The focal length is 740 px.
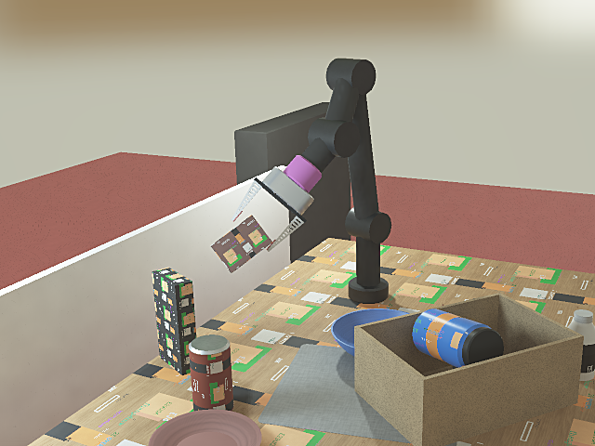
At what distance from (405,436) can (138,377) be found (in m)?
0.493

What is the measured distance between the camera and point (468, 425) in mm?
1115

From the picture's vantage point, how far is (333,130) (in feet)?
4.500

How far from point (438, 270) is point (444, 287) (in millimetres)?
105

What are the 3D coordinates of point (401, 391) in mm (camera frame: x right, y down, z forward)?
(156, 254, 1117)

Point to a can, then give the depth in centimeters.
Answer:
(211, 373), 116.0 centimeters

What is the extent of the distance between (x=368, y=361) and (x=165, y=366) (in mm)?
396

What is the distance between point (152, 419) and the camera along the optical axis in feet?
3.917

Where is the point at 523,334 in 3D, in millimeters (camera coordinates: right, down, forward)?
(393, 194, 1293)

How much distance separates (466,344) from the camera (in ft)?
3.703

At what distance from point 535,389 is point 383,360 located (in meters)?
0.242

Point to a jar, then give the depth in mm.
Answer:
(456, 338), 1148 mm

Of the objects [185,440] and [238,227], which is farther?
[238,227]

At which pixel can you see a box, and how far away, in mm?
(174, 318), 1305 mm

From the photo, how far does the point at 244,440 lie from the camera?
111.4cm

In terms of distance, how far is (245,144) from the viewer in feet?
7.431

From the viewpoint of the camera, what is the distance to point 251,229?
4.339 feet

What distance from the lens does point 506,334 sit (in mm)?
1337

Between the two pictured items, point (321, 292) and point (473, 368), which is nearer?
point (473, 368)

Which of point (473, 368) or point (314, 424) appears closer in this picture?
point (473, 368)
